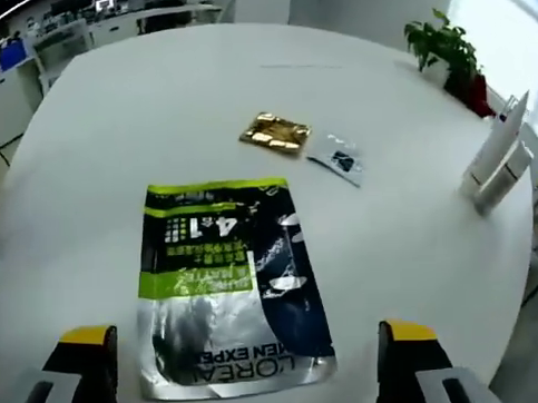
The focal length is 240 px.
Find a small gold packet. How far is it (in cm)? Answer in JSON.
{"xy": [274, 131], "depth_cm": 24.2}
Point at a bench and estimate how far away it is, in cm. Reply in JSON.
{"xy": [117, 106], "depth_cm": 27.5}
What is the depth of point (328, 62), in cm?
43.9
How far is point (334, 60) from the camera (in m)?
0.462
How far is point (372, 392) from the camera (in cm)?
10.5
